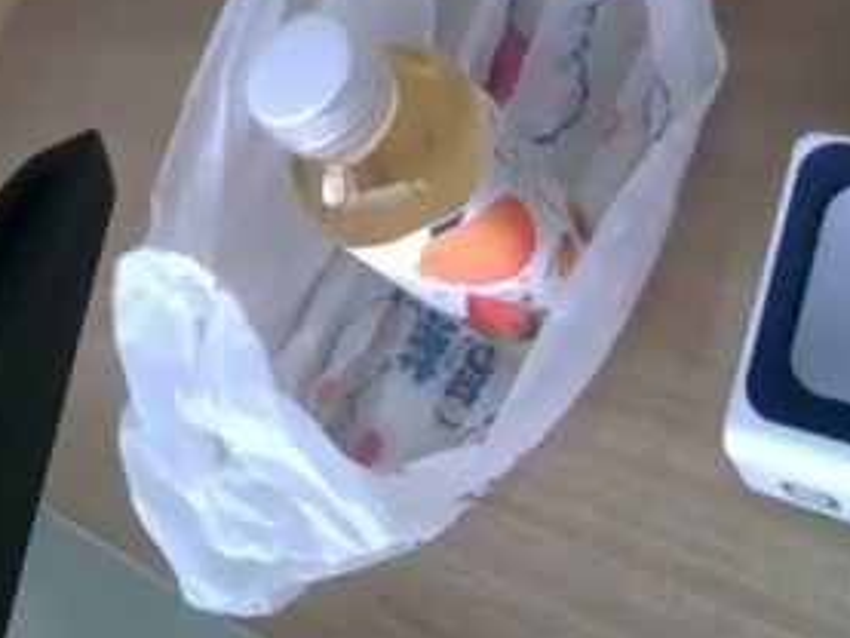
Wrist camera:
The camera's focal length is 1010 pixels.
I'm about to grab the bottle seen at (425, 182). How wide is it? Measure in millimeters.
Approx. 64 millimeters
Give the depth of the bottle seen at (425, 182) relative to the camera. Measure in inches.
Approx. 11.6 inches
